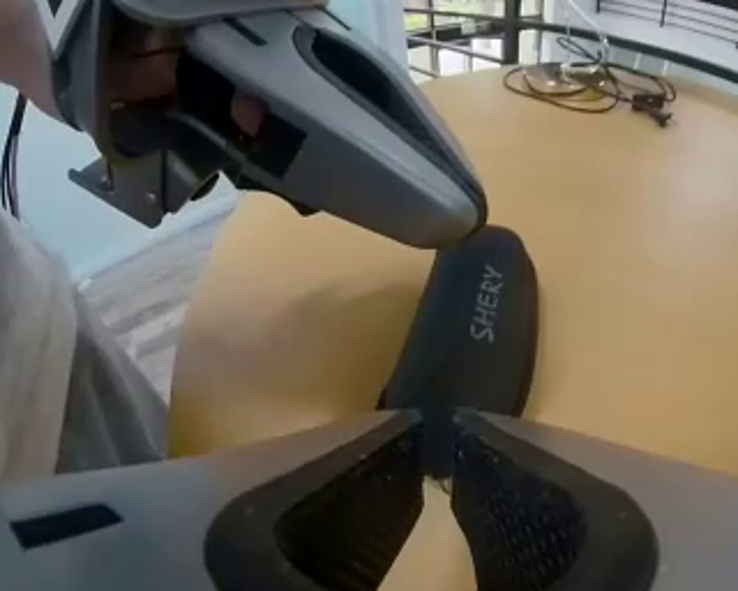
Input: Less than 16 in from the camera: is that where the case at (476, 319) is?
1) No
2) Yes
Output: 2
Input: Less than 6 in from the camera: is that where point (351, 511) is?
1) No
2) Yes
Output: 2
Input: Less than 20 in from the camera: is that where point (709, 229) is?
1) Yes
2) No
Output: 1
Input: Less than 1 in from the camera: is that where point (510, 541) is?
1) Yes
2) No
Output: 2
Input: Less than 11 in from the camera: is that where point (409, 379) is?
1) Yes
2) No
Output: 1
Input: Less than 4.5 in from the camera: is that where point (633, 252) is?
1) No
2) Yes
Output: 1
